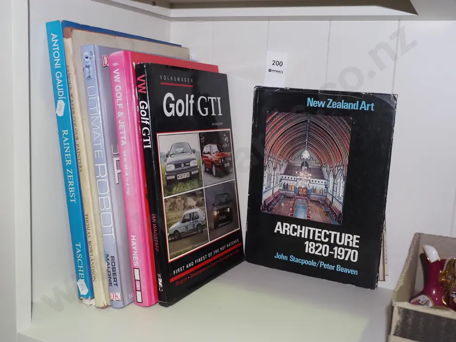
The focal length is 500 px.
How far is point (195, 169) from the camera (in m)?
0.61
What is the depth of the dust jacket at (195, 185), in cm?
62.2
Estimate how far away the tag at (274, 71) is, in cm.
69.5
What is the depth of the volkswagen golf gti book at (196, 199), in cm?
62.2
